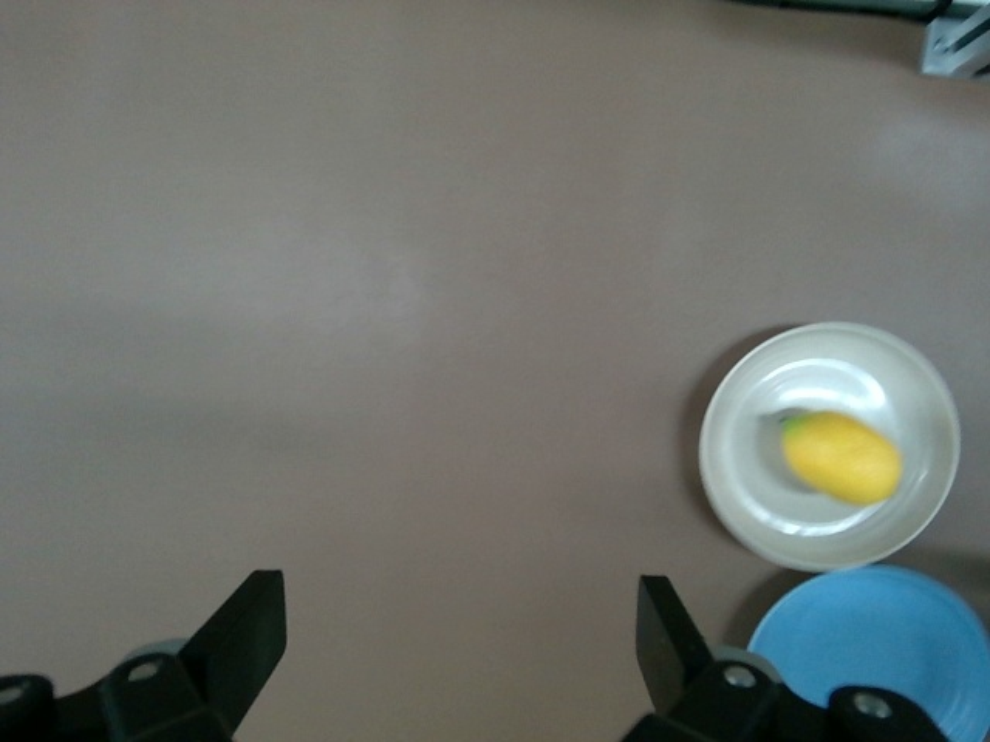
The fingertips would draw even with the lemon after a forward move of 26.6 cm.
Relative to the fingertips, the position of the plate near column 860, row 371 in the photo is higher.
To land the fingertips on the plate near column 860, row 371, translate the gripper 29.9 cm to the right, 3.9 cm up and 31.8 cm forward.
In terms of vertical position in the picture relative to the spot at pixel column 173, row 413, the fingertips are further down.
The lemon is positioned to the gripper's right.
